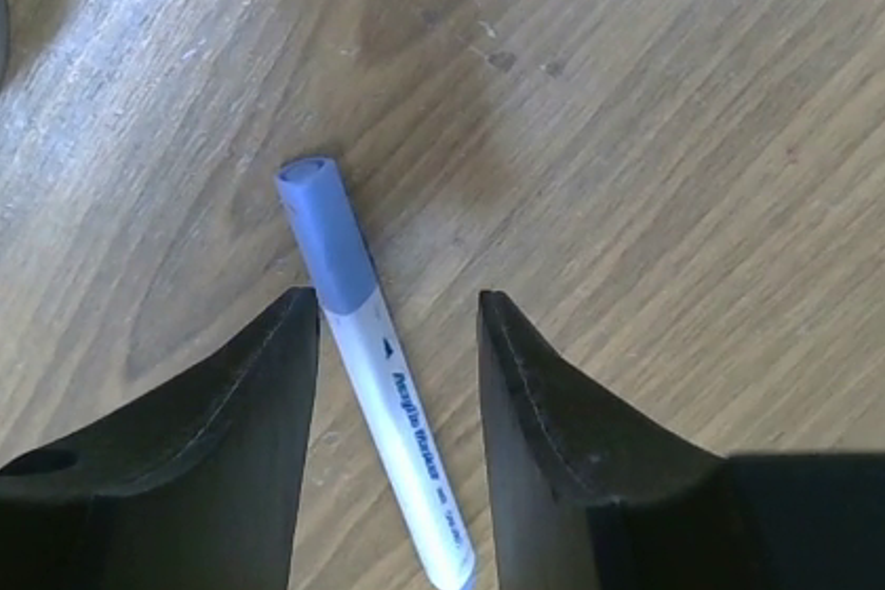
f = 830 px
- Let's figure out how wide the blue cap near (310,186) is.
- About 12mm.
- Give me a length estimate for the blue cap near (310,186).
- About 32mm.
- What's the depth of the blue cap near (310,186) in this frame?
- About 158mm.
